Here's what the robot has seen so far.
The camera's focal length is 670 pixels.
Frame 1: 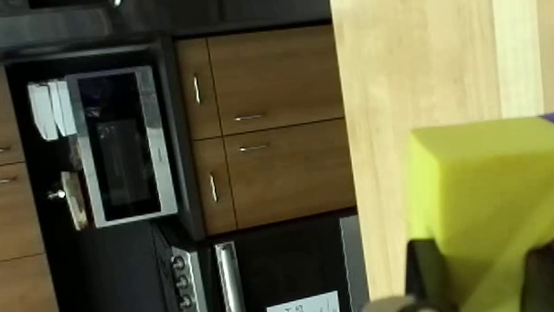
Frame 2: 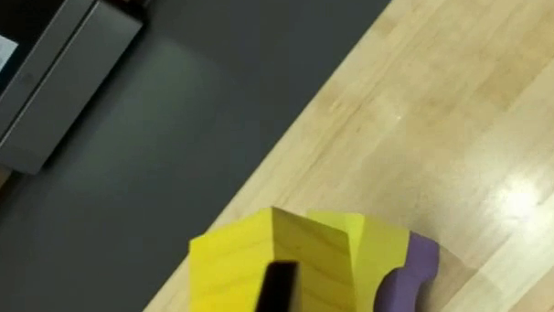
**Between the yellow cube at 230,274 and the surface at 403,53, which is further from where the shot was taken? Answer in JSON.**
{"result": "surface at 403,53"}

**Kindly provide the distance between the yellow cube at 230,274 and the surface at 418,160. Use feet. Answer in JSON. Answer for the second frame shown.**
{"result_ft": 0.5}

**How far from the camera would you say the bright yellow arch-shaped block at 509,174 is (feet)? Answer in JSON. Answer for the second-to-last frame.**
{"result_ft": 0.5}

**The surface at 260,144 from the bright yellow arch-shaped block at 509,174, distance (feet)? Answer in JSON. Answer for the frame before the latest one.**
{"result_ft": 7.7}

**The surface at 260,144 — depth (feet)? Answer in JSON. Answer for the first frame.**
{"result_ft": 8.2}

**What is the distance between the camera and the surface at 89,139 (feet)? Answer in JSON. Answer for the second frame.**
{"result_ft": 9.3}

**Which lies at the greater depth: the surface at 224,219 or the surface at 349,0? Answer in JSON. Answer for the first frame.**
{"result": "surface at 224,219"}

